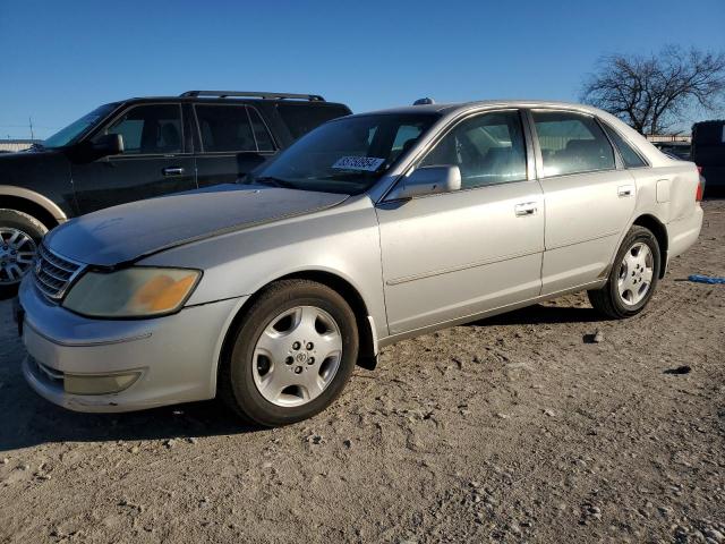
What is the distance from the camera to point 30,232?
17.7ft

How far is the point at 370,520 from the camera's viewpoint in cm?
224

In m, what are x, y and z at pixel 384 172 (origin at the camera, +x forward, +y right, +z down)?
(3.40, 0.12, -0.55)

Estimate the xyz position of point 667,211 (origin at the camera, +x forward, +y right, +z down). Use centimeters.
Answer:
(469, 234, -46)

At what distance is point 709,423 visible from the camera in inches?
115

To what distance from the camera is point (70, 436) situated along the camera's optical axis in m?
2.92

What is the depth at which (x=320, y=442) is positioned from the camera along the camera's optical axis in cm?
282

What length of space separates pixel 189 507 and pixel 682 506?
185cm

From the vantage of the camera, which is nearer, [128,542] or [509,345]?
[128,542]

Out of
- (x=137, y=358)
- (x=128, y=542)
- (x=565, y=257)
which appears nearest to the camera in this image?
(x=128, y=542)

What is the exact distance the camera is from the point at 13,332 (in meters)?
4.38

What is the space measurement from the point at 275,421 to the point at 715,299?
159 inches

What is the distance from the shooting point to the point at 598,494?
2.36 metres

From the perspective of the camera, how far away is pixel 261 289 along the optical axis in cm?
280

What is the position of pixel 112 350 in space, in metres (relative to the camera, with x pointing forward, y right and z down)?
(2.54, -1.04, 0.33)

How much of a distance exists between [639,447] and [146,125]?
521cm

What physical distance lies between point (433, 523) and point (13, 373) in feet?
8.99

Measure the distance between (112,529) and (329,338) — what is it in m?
1.25

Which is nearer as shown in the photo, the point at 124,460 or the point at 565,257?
the point at 124,460

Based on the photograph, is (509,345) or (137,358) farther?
(509,345)

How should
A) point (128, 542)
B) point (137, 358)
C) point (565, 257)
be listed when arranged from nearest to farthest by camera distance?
point (128, 542) → point (137, 358) → point (565, 257)

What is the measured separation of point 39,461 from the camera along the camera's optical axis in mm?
2691

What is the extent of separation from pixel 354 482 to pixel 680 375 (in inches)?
84.8
